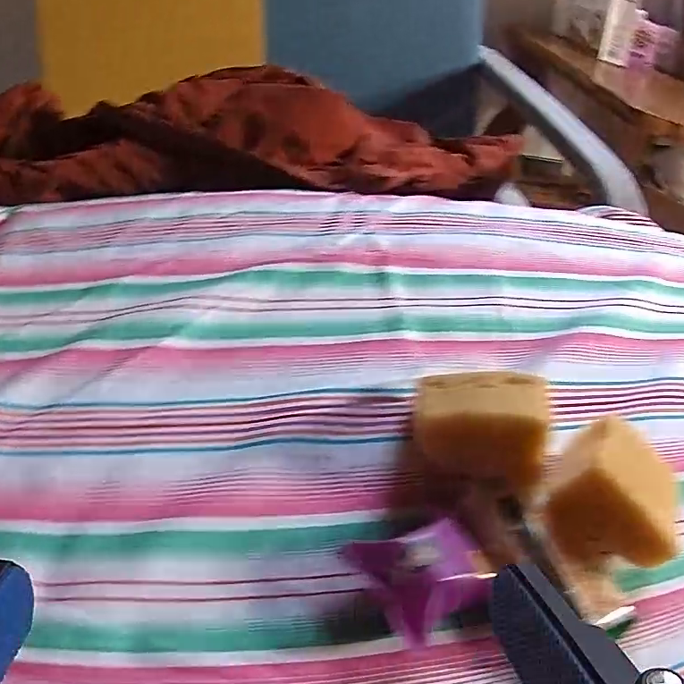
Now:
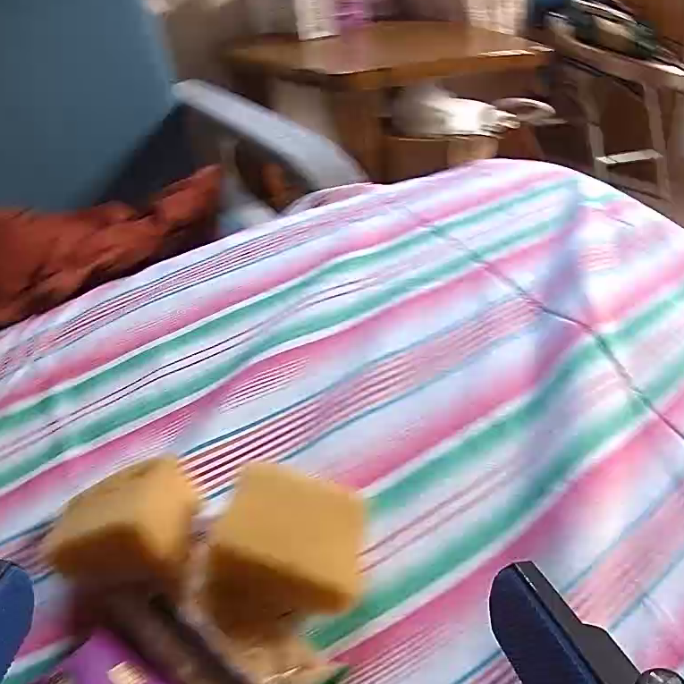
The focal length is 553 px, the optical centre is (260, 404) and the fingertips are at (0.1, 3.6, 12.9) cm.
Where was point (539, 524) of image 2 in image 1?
out of view
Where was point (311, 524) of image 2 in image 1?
[654, 485]
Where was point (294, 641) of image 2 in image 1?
[605, 578]
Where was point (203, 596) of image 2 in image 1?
[545, 513]
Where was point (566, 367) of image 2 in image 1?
out of view
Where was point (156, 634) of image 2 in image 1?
[501, 532]
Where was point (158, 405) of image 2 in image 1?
[497, 328]
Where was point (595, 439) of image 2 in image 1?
out of view
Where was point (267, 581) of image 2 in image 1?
[615, 518]
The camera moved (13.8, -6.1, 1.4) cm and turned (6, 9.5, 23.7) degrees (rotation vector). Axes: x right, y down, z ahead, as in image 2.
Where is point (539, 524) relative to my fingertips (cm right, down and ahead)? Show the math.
In image 1: out of view, so can't triangulate
Depth by eye ~ 24.6 cm
Right of the camera ~ 14.0 cm
Down from the camera ~ 6.0 cm
From the fingertips = (right, down, depth) - fingertips = (14.0, 6.0, 24.6) - (0.1, 3.6, 12.9) = (13.9, 2.4, 11.7) cm
If I closed now, would that point be between the fingertips? no
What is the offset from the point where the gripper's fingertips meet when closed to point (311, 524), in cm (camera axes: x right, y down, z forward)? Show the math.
In image 1: (654, 485)
Lens distortion: too large to triangulate
Depth by eye ~ 23.2 cm
Right of the camera ~ 2.2 cm
Down from the camera ~ 5.2 cm
From the fingertips = (right, down, depth) - fingertips = (2.2, 5.2, 23.2) - (0.1, 3.6, 12.9) = (2.1, 1.6, 10.3) cm
If I closed now, would that point be between the fingertips? no
